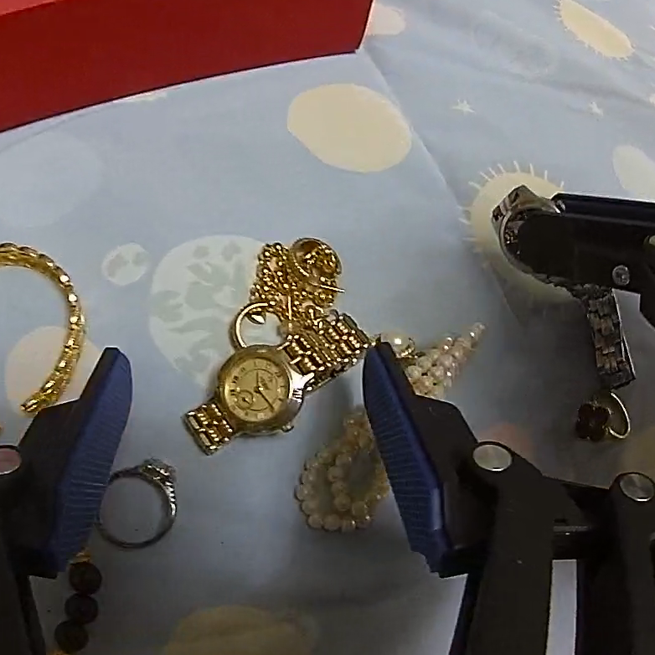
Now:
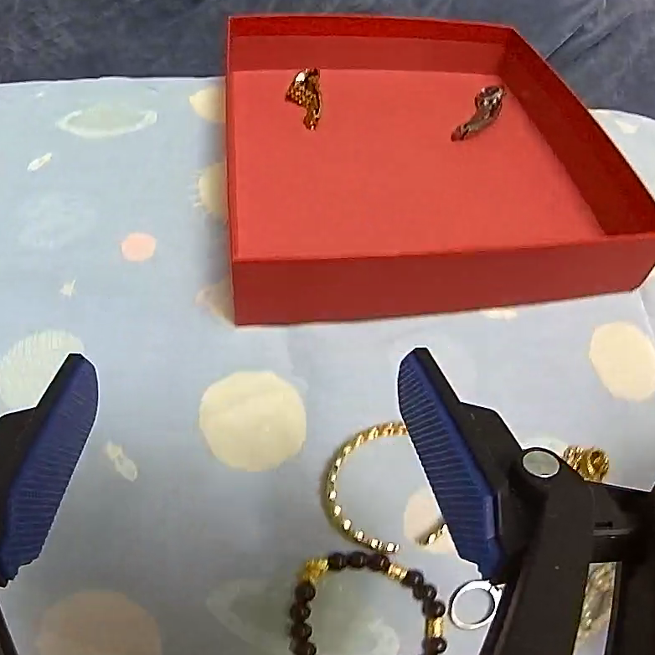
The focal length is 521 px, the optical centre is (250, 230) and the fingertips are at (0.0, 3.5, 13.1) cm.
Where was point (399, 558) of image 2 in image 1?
out of view
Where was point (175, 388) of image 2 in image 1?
out of view
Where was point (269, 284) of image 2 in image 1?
out of view
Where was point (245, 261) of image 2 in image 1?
out of view
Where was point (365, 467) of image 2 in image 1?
out of view
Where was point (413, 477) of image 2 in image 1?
[21, 316]
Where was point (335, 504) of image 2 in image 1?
out of view
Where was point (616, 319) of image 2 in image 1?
[330, 81]
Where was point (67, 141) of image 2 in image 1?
out of view
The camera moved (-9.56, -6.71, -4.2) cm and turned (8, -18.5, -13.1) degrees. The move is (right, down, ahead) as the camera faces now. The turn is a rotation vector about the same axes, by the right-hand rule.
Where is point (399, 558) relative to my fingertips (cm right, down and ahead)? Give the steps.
In image 1: out of view, so can't triangulate
Estimated depth ≈ 16.7 cm
Right of the camera ≈ 5.8 cm
Down from the camera ≈ 12.7 cm
Offset = (right, down, depth) − fingertips = (5.8, 12.7, 16.7) − (0.0, 3.5, 13.1) = (5.8, 9.2, 3.6) cm
Is that point where the fingertips would close? no
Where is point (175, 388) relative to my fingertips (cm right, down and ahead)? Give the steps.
In image 1: out of view, so can't triangulate
Estimated depth ≈ 22.2 cm
Right of the camera ≈ -3.3 cm
Down from the camera ≈ 7.0 cm
Offset = (right, down, depth) − fingertips = (-3.3, 7.0, 22.2) − (0.0, 3.5, 13.1) = (-3.3, 3.5, 9.1) cm
Is that point where the fingertips would close? no
